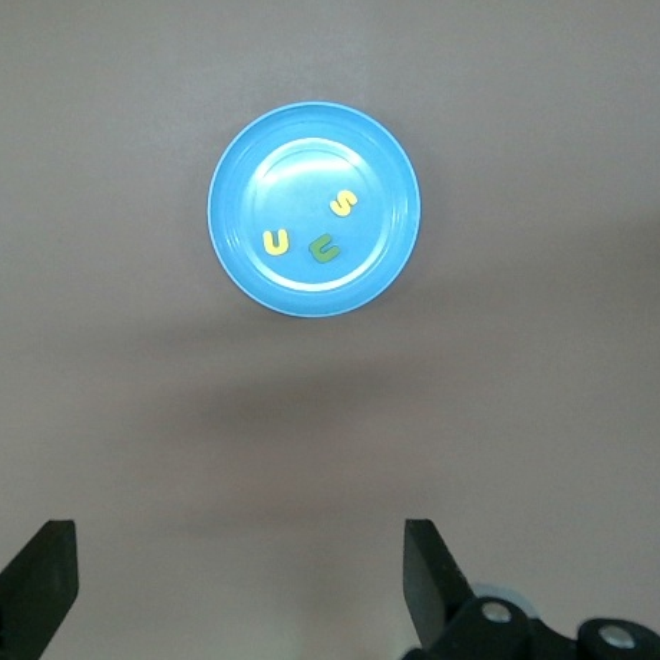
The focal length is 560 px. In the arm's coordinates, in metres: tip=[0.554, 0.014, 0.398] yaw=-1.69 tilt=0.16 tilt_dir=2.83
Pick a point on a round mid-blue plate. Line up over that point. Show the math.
Round mid-blue plate: at (316, 190)
Going straight down, the gripper lands at: (278, 287)
Gap right in the picture ~ 0.037 m
Gap up in the picture ~ 0.091 m
Picture right, in the arm's axes = (cos(yaw), sin(yaw)) = (cos(-1.69), sin(-1.69)) = (-0.119, -0.993)
Picture up, in the arm's axes = (-sin(yaw), cos(yaw)) = (0.993, -0.119)
Move = gap right * picture right + gap up * picture up = 0.037 * (-0.119, -0.993) + 0.091 * (0.993, -0.119) = (0.086, -0.048) m
Target = tip + move = (0.554, 0.014) + (0.086, -0.048) = (0.640, -0.034) m
Distance to move = sqrt(0.086**2 + (-0.048)**2) = 0.098 m
Lined up before moving (within 0.02 m)? 0.098 >= 0.02, so no
